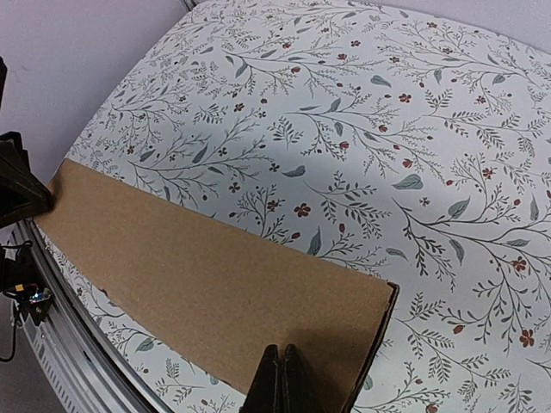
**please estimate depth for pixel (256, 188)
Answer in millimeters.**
Roughly 350 millimeters

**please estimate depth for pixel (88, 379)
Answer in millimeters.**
Roughly 306 millimeters

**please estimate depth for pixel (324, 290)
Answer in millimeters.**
Roughly 104 millimeters

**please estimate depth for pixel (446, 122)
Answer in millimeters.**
Roughly 308 millimeters

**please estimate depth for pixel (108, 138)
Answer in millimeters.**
Roughly 505 millimeters

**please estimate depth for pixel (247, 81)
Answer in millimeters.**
Roughly 439 millimeters

